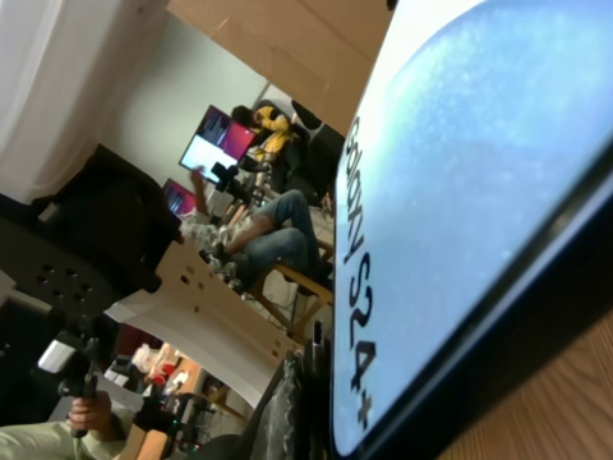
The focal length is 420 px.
In camera coordinates, the point at (155, 369) has a depth of 2.08 m.
The point at (45, 73) and the point at (319, 192) are 3.34 m apart.
From the viewpoint of this photo, the point at (319, 192) is 3.52 m away.
As far as I can tell, the point at (326, 97) is 0.80 m from the camera.
As far as I can tell, the point at (45, 73) is 0.20 m from the camera.
The distance from the camera to the point at (190, 81) is 3.88 m.
